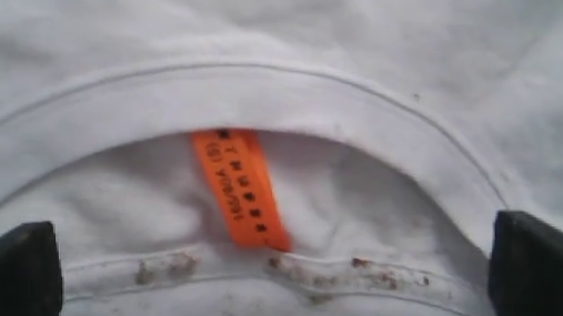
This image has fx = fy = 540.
<question>If the white T-shirt seen at (411, 27) is the target, which direction of camera turn would worsen the aim, left or right? Answer in JSON.</question>
<answer>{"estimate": "left"}</answer>
<question>If x were measured leftward from the right edge, which of the white T-shirt seen at (411, 27) and the image centre would have the higher x, the object or the centre? Answer in JSON.</question>
<answer>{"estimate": "the centre"}</answer>
